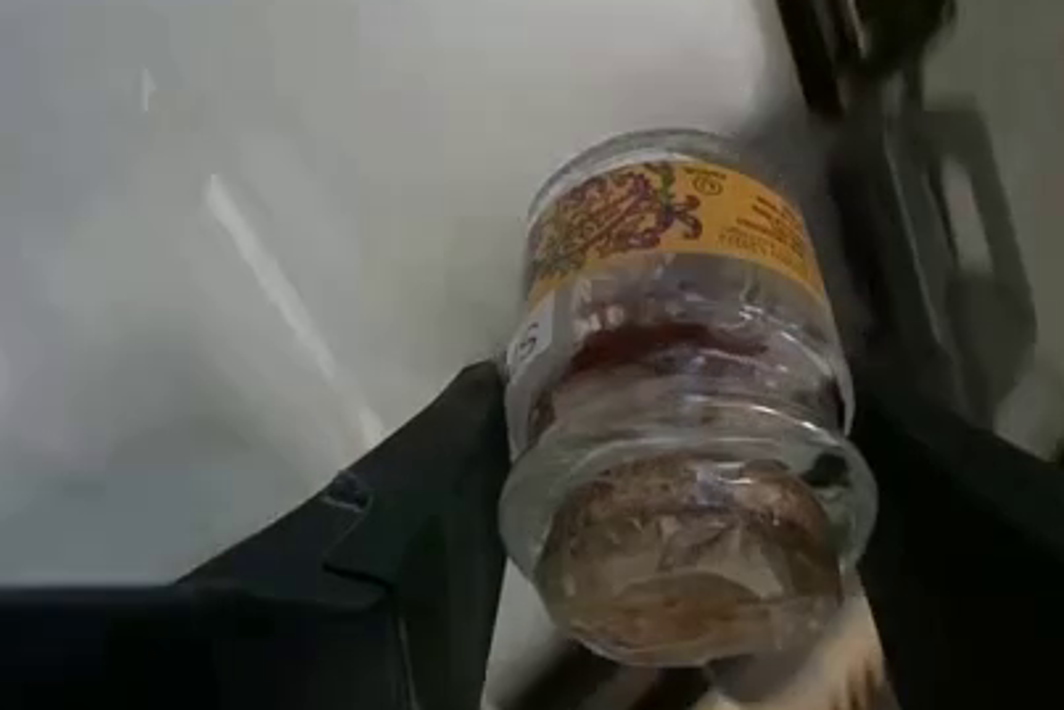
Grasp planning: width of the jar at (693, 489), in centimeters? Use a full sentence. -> From the image, the width of the jar at (693, 489) is estimated at 3.5cm.
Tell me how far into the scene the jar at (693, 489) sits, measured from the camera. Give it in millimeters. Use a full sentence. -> From the viewpoint of this photo, the jar at (693, 489) is 74mm away.
